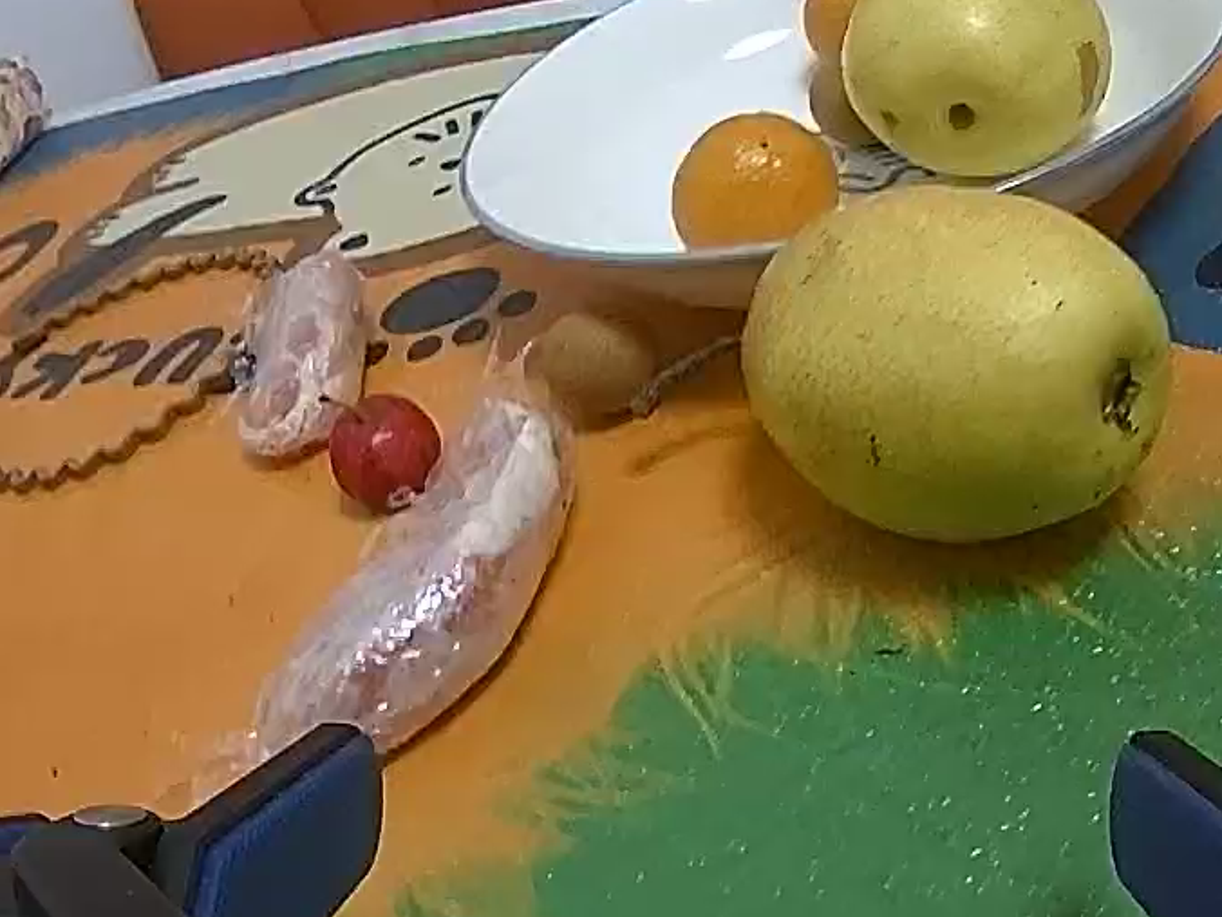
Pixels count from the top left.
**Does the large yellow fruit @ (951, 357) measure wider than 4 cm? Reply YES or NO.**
YES

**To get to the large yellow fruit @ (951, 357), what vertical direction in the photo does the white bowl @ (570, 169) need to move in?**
down

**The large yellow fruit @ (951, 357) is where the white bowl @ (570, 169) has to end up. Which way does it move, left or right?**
right

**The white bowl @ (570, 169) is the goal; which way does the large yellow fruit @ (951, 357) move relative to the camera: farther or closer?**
farther

